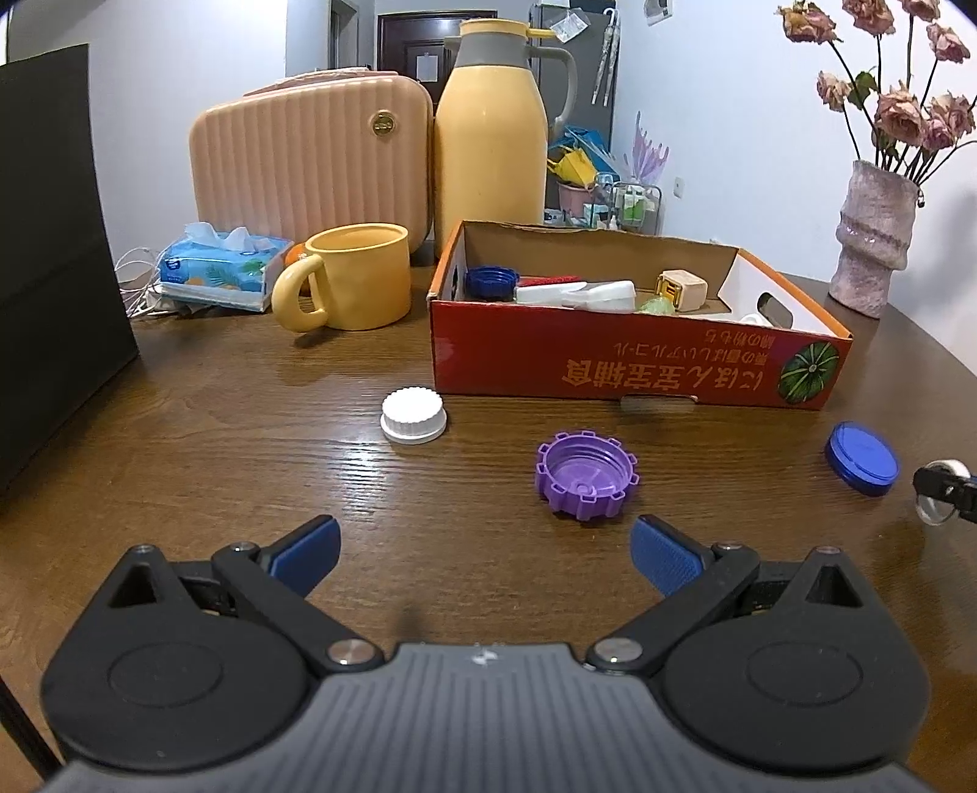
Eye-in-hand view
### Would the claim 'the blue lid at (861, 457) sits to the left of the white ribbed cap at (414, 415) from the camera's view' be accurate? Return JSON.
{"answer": "no"}

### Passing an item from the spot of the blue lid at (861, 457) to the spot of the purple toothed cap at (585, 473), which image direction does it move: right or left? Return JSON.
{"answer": "left"}

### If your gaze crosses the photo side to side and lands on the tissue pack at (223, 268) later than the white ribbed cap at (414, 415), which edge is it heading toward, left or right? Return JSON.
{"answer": "left"}

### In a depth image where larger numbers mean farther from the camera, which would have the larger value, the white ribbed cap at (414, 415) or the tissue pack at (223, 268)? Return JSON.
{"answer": "the tissue pack"}

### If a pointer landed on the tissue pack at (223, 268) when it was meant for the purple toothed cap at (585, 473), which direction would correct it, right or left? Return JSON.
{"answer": "right"}

